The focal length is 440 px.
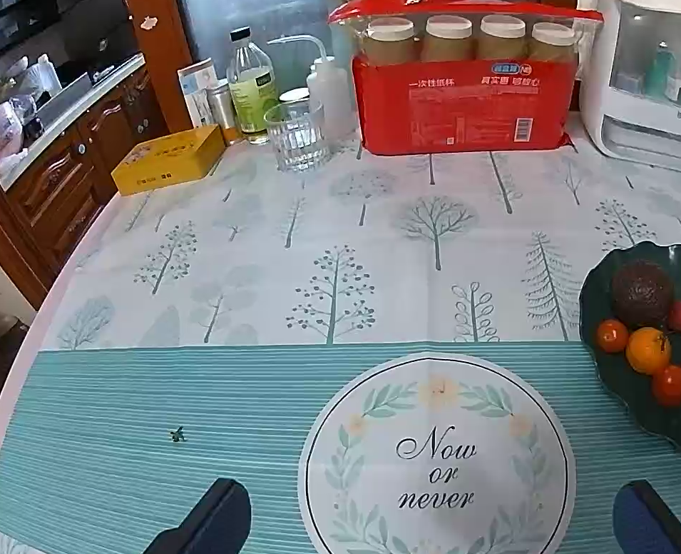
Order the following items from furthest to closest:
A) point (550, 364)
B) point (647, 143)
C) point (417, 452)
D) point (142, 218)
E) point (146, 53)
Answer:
1. point (146, 53)
2. point (142, 218)
3. point (647, 143)
4. point (550, 364)
5. point (417, 452)

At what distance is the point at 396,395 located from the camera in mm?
335

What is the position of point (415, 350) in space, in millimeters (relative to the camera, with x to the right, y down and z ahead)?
(63, 61, 362)

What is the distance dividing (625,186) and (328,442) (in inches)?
19.15

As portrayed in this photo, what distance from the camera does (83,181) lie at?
1.473 meters

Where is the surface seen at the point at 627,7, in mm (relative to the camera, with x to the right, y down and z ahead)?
(320, -360, 383)

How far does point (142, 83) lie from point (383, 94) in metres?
1.778

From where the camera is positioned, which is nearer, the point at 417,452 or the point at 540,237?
the point at 417,452

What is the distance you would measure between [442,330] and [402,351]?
0.134ft

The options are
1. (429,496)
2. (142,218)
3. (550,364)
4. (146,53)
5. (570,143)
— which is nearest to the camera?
(429,496)

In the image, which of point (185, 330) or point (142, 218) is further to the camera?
point (142, 218)

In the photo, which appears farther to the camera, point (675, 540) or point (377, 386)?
point (377, 386)

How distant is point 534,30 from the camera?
44.5 cm

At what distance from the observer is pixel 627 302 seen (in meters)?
0.304

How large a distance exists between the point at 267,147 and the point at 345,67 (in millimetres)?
176

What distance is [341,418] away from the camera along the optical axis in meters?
0.329

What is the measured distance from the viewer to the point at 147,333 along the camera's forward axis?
442 mm

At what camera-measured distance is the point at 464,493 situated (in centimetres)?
26.7

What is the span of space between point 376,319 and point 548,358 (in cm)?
15.4

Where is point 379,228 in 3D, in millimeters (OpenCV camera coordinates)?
(41, -53, 484)

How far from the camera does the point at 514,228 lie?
17.72 inches

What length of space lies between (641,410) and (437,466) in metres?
0.163

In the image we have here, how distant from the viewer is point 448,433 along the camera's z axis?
0.302 metres
